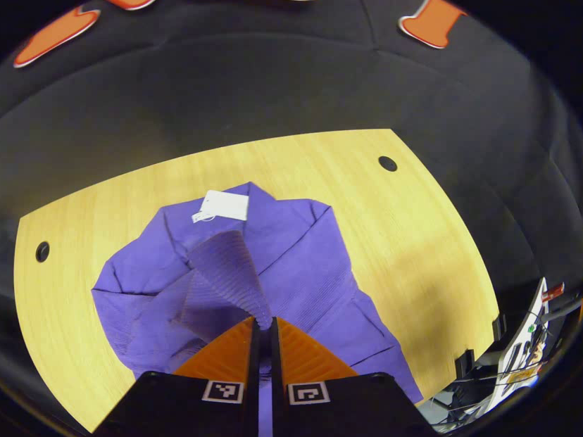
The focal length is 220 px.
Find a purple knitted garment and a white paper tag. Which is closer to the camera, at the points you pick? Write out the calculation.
Purple knitted garment: pixel (301, 267), depth ~ 36.7 cm
White paper tag: pixel (222, 205), depth ~ 41.9 cm
Comparison: 36.7 < 41.9
Closer: purple knitted garment
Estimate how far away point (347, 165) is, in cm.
47.9
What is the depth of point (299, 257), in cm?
37.6
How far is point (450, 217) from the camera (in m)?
0.423
